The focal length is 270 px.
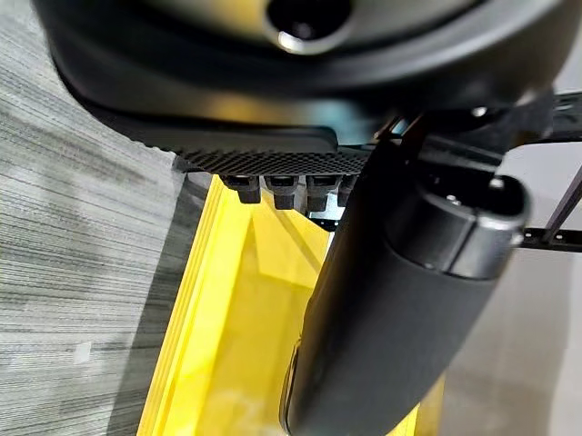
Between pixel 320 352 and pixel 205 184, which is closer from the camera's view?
pixel 320 352

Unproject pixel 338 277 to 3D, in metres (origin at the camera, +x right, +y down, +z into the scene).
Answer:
(0.008, 0.011, 0.062)

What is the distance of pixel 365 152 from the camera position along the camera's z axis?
0.085m

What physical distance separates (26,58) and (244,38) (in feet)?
2.104

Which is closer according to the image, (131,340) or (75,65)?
(75,65)

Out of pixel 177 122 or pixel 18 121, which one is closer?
pixel 177 122

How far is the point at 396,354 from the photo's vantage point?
62 millimetres

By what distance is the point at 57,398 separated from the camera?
516 mm

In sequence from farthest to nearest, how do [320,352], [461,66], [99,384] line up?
[99,384], [320,352], [461,66]

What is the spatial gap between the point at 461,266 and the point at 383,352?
0.086 feet

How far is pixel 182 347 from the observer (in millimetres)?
480

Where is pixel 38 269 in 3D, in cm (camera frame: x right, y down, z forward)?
(-46.8, 7.0, 47.8)

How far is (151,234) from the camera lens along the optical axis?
2.057 feet

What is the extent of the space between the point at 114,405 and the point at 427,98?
81.6 centimetres

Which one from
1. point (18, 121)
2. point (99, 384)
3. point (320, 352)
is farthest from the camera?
point (99, 384)

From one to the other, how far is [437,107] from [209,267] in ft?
1.676

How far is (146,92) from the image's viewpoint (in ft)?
0.166

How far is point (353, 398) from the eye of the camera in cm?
7.0

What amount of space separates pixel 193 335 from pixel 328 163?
49.8 centimetres

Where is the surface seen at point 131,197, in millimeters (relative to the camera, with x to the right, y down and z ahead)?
(-368, -68, 584)

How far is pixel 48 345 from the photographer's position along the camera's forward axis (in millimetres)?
499

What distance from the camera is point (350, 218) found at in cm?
6.2

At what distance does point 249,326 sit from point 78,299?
338mm
